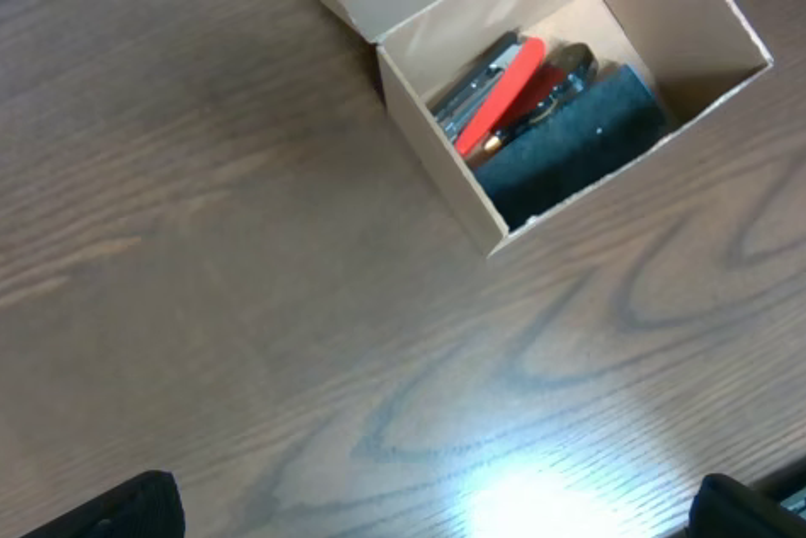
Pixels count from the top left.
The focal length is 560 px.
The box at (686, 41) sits 38.3 centimetres from the gripper's fingertips.
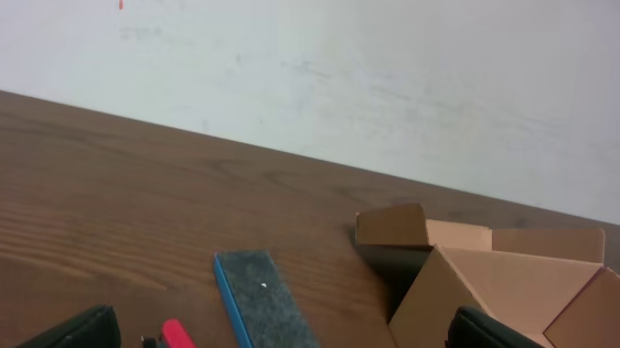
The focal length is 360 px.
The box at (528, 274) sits 32.4 centimetres from the gripper's fingertips.
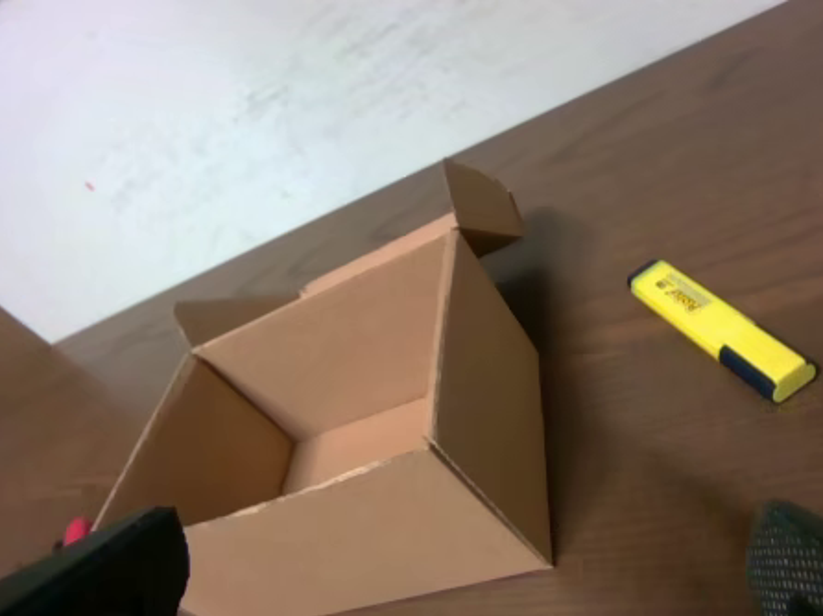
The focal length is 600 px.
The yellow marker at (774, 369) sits 20.4 centimetres from the gripper's fingertips.
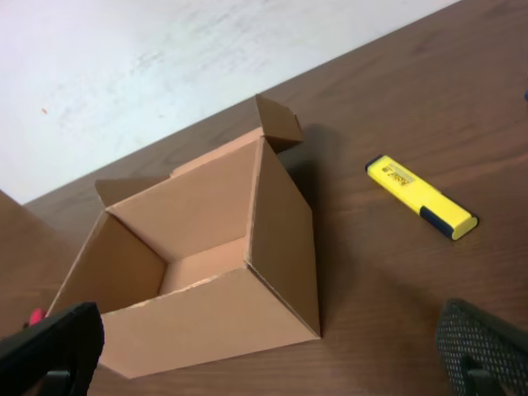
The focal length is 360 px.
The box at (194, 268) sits 30.9 centimetres from the gripper's fingertips.
